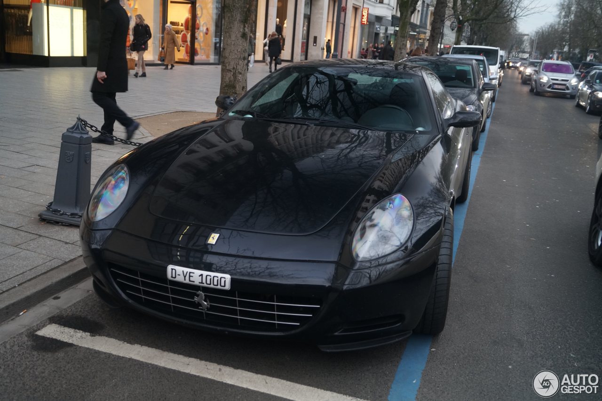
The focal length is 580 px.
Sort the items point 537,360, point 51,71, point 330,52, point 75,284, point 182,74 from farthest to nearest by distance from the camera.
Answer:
point 330,52 → point 182,74 → point 51,71 → point 75,284 → point 537,360

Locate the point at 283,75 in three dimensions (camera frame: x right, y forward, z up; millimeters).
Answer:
(-144, 4746, 1023)

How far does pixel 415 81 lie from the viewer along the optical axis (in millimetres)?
4547

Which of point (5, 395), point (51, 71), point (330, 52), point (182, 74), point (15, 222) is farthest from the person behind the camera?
point (330, 52)

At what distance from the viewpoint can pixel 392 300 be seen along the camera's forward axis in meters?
2.81

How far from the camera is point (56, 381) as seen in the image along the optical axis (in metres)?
2.78

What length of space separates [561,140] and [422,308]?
10900 mm

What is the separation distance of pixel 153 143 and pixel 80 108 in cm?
732

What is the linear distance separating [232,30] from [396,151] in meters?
5.44

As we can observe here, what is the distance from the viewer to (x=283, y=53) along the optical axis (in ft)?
118

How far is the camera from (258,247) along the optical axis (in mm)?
2787

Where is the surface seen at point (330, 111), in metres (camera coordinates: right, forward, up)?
(0.22, 4.27, 0.65)

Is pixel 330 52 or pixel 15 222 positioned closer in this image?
pixel 15 222

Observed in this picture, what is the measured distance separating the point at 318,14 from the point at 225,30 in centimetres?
3179

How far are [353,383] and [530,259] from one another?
2.64 metres

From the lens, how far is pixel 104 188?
333cm

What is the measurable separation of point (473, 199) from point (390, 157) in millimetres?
3776

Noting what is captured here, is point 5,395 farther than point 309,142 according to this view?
No

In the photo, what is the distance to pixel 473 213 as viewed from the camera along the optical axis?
6.28 meters

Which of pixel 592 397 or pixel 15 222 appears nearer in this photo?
pixel 592 397

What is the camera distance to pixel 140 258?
2846 millimetres

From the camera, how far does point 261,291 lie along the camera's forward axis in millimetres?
2699

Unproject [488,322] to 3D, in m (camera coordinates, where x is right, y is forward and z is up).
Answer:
(1.17, 3.64, -0.76)
